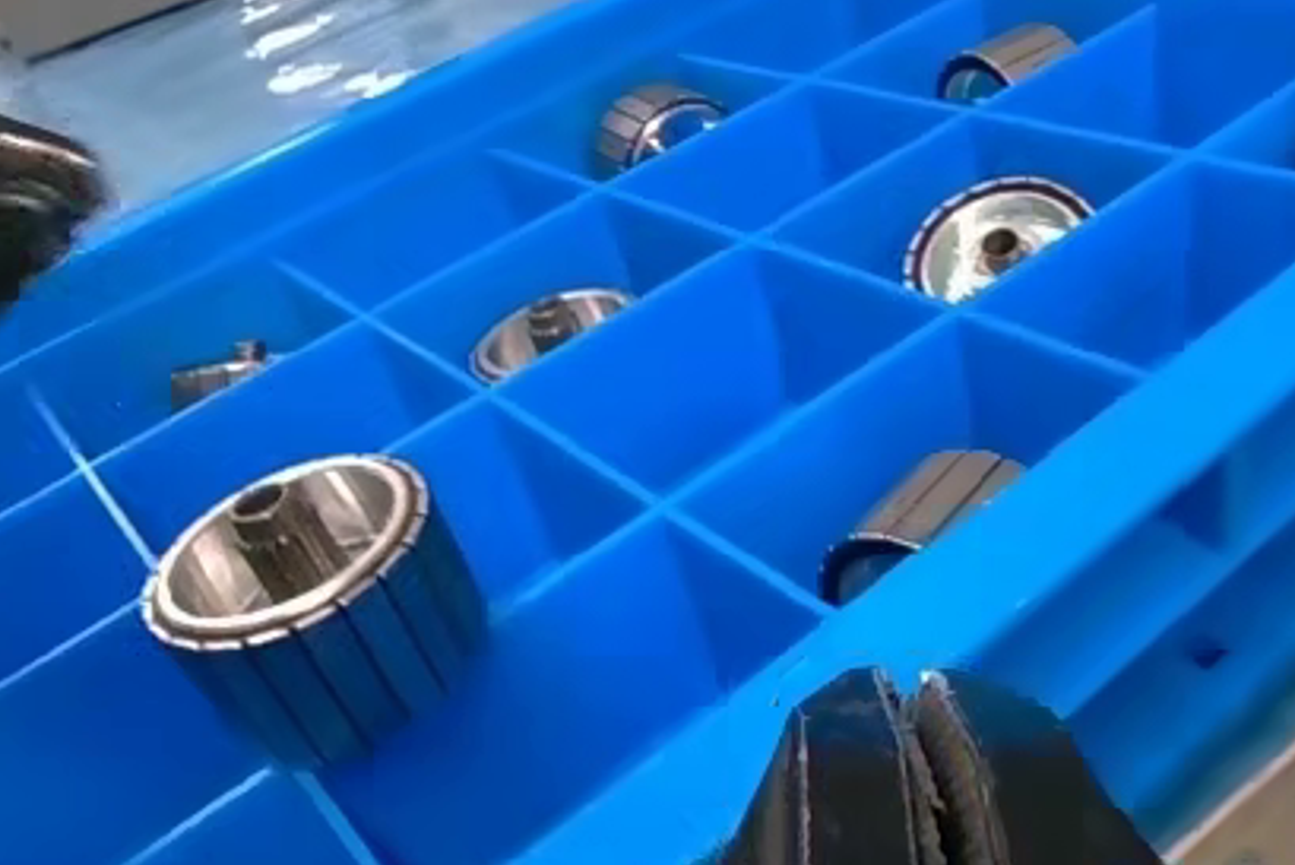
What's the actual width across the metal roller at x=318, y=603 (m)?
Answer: About 0.032 metres
